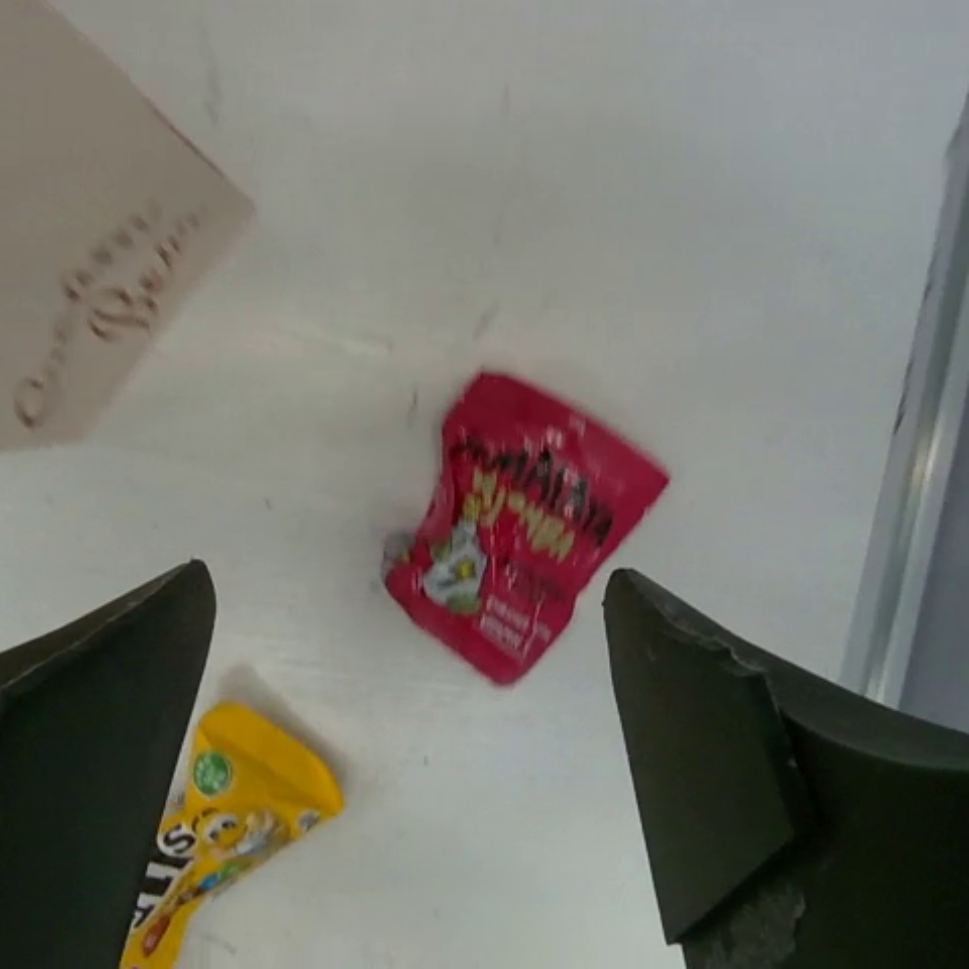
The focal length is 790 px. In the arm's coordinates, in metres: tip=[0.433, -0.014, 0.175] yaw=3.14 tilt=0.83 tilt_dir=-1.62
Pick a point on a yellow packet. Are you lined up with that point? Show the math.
Yellow packet: at (259, 792)
Spot straight below the gripper: (407, 516)
Offset right in the picture ~ -0.055 m
Offset up in the picture ~ -0.099 m
Picture right, in the arm's axes = (cos(yaw), sin(yaw)) = (cos(3.14), sin(3.14)) = (-1.000, 0.002)
Picture up, in the arm's axes = (-sin(yaw), cos(yaw)) = (-0.002, -1.000)
Move = offset right * picture right + offset up * picture up = -0.055 * (-1.000, 0.002) + (-0.099) * (-0.002, -1.000) = (0.055, 0.099) m
Target = tip + move = (0.433, -0.014) + (0.055, 0.099) = (0.488, 0.085) m
Distance to move = sqrt(0.055**2 + 0.099**2) = 0.113 m
Lined up (within 0.02 m)? 0.113 >= 0.02, so no
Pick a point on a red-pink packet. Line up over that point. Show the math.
Red-pink packet: at (542, 489)
Spot straight below the gripper: (407, 516)
Offset right in the picture ~ 0.049 m
Offset up in the picture ~ 0.011 m
Picture right, in the arm's axes = (cos(yaw), sin(yaw)) = (cos(3.14), sin(3.14)) = (-1.000, 0.002)
Picture up, in the arm's axes = (-sin(yaw), cos(yaw)) = (-0.002, -1.000)
Move = offset right * picture right + offset up * picture up = 0.049 * (-1.000, 0.002) + 0.011 * (-0.002, -1.000) = (-0.049, -0.011) m
Target = tip + move = (0.433, -0.014) + (-0.049, -0.011) = (0.384, -0.025) m
Distance to move = sqrt((-0.049)**2 + (-0.011)**2) = 0.050 m
Lined up already (within 0.02 m)? 0.050 >= 0.02, so no
